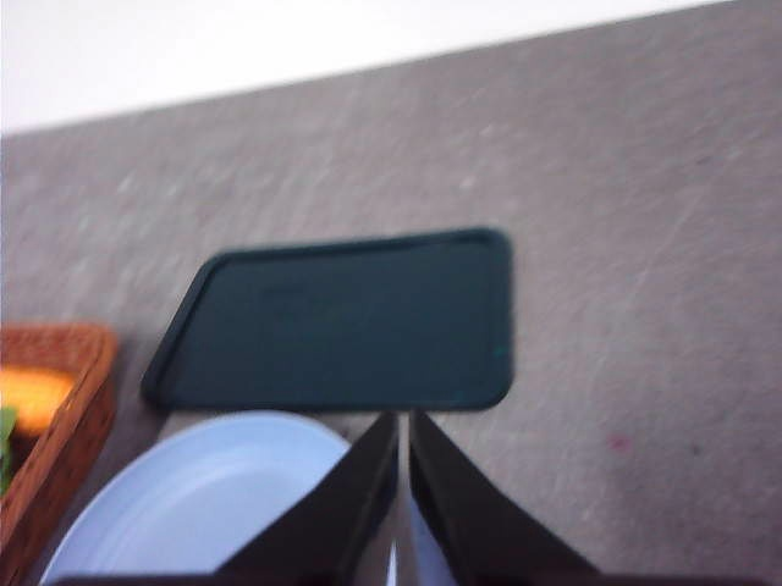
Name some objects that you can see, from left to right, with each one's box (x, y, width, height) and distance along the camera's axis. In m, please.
brown woven basket: [0, 324, 116, 261]; 0.315 m
yellow corn: [0, 366, 75, 70]; 0.367 m
green vegetable: [0, 408, 16, 86]; 0.362 m
light blue plate: [43, 411, 306, 171]; 0.342 m
dark green tray: [142, 228, 370, 182]; 0.384 m

